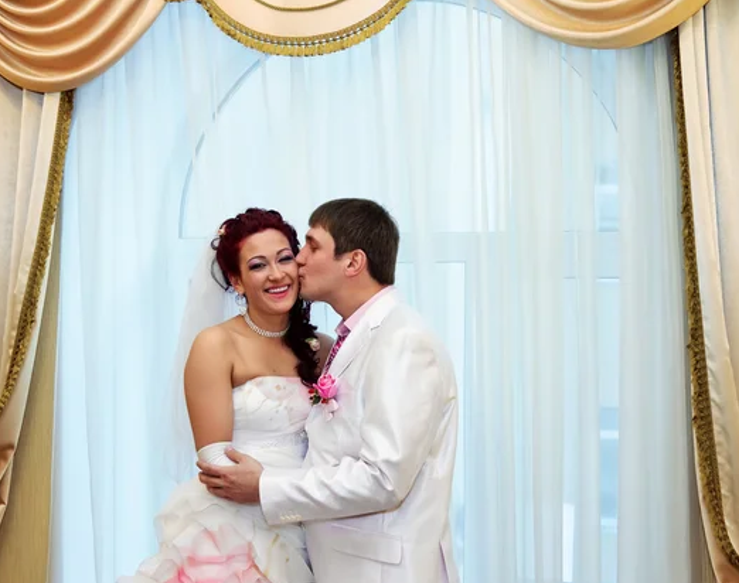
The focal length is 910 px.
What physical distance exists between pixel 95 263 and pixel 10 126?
60 centimetres

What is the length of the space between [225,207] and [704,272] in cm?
161

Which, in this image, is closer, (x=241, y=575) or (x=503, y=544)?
(x=241, y=575)

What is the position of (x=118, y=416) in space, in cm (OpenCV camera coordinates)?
(-94, 47, 336)

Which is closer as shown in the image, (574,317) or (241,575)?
(241,575)

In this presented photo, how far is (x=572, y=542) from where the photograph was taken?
121 inches

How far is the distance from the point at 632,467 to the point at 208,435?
137 centimetres

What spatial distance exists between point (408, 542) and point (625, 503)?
1005mm

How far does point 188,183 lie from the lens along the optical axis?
134 inches

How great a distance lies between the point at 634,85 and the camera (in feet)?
9.73

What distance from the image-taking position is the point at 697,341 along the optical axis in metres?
2.82

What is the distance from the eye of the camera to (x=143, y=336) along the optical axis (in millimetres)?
3346

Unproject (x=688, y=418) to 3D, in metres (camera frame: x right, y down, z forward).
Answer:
(1.03, 0.41, 2.93)

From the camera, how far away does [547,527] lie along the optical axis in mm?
2988

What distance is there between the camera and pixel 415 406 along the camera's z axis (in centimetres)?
216

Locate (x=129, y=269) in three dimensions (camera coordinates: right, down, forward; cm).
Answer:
(-90, -8, 337)

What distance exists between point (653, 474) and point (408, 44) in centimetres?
164

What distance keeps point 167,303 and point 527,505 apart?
1.46 meters

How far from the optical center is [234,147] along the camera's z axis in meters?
3.27

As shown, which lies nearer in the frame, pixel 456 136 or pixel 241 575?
pixel 241 575

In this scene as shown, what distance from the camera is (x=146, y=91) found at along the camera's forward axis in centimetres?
337
